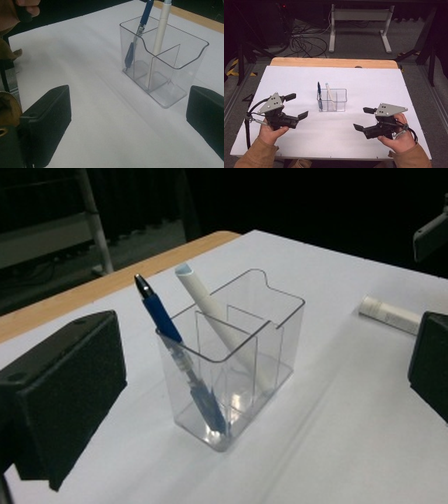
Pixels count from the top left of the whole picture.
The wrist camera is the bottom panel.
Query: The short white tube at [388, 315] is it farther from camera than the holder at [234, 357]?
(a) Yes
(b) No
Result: (a) Yes
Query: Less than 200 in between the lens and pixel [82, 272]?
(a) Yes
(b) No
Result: (a) Yes
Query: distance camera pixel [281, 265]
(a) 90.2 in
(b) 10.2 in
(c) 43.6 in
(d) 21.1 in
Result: (d) 21.1 in
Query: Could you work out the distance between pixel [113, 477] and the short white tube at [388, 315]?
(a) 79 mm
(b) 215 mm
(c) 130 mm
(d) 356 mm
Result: (d) 356 mm
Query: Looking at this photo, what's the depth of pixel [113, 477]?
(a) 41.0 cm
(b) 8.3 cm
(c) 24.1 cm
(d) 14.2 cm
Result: (c) 24.1 cm
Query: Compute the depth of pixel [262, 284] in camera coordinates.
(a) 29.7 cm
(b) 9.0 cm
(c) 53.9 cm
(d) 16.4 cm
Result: (a) 29.7 cm
